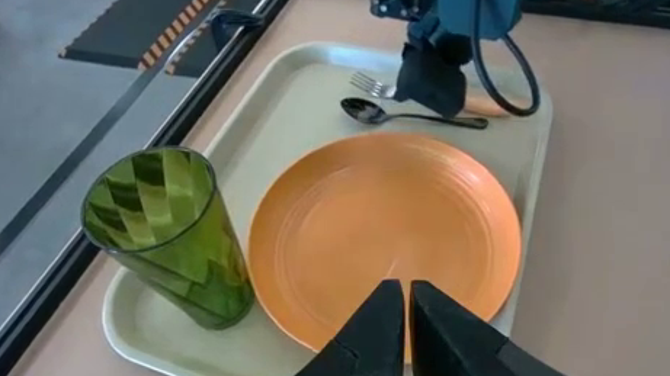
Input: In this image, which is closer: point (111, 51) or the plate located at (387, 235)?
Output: plate located at (387, 235)
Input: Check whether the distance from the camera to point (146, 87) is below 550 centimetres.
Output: Yes.
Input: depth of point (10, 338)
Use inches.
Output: 17.1
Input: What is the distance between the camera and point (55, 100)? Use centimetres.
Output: 232.0
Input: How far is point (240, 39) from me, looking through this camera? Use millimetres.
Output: 703
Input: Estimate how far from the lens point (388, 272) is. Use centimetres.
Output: 42.9
